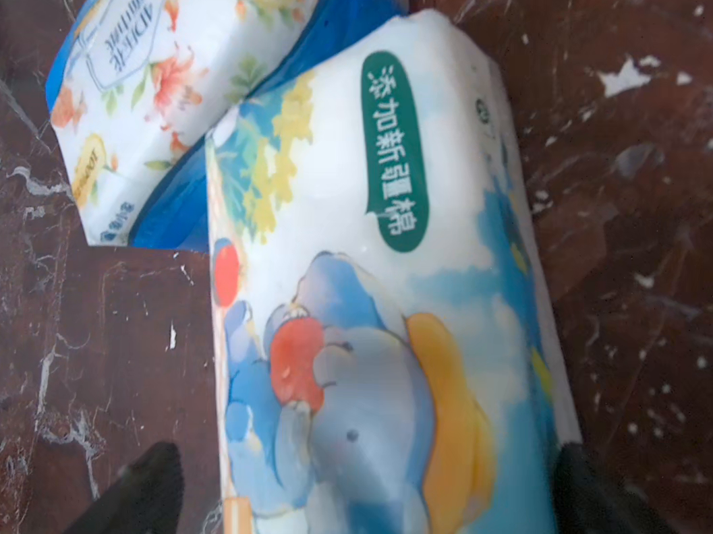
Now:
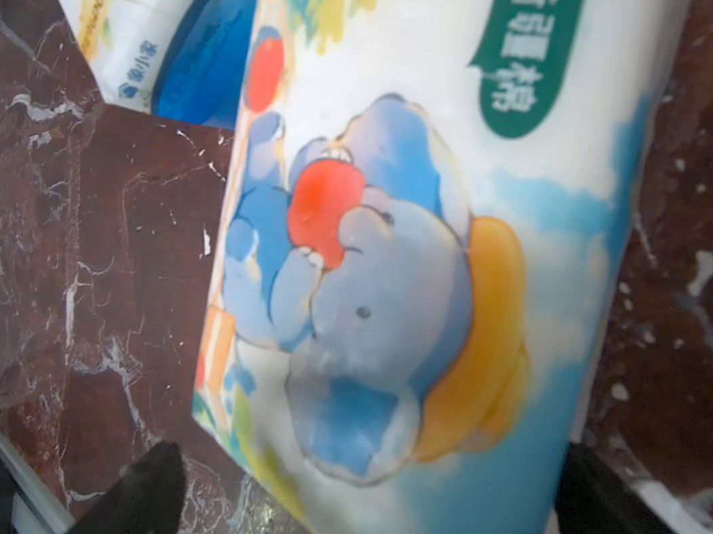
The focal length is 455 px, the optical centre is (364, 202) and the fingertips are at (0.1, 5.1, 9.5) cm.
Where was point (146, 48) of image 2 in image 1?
[125, 206]
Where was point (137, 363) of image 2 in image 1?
[101, 439]
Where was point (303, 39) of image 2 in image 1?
[249, 237]
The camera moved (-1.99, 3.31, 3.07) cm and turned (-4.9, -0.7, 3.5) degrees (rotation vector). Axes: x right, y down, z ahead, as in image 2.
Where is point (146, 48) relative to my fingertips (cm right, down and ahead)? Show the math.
Match in image 1: (125, 206)
Lens distortion: small
Corrected for the turn = (125, 206) rotated by (4.9, 0.7, -3.5) degrees = (131, 182)
Shift in y = 182 − 48 = 134 px
Pixels from centre = 182 − 202 = -20 px
Depth = (focal length × move down − pixels from centre × move ahead) ÷ shift = (455 × 3.31 − (-20) × 3.07) ÷ 134 = (1506.05 − (-61.4)) ÷ 134 = 1567.45 ÷ 134 = 11.7 cm
Right of the camera ≈ -5.6 cm
Down from the camera ≈ -3.7 cm
From the fingertips = (right, down, depth) − fingertips = (-5.6, -3.7, 11.7) − (0.1, 5.1, 9.5) = (-5.7, -8.8, 2.2) cm
Between the fingers? no
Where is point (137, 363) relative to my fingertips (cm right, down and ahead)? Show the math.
Match in image 1: (101, 439)
Lens distortion: small, but non-square pixels can throw off triangulation
Depth by eye ≈ 24.1 cm
Right of the camera ≈ -12.0 cm
Down from the camera ≈ 7.9 cm
From the fingertips = (right, down, depth) − fingertips = (-12.0, 7.9, 24.1) − (0.1, 5.1, 9.5) = (-12.1, 2.8, 14.6) cm
Between the fingers? no
